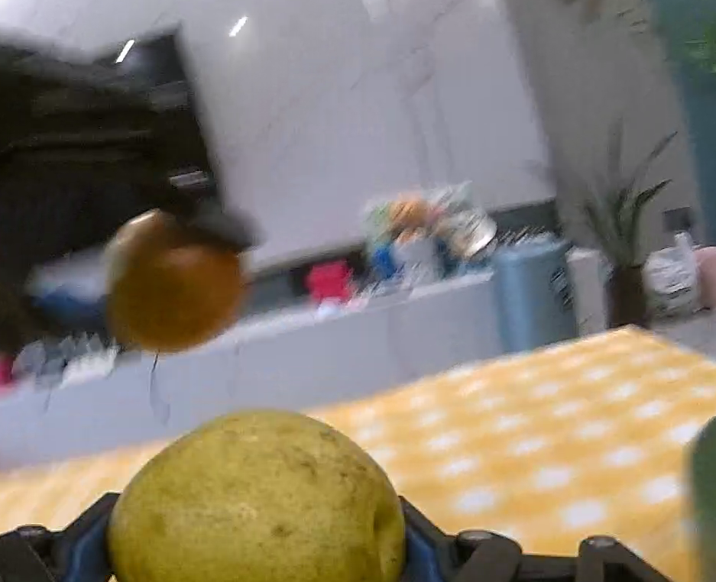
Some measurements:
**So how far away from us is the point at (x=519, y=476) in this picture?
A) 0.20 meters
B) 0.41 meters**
B)

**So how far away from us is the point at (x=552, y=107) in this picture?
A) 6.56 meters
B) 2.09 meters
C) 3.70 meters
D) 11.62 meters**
B)

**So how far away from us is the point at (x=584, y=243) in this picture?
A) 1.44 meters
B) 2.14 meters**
B)

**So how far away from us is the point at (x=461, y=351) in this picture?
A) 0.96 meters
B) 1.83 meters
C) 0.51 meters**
B)

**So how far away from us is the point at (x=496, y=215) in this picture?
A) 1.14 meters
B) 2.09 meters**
B)

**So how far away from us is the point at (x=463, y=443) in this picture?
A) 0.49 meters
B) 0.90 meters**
A)

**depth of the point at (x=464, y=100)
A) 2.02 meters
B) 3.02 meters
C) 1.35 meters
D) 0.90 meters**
A)

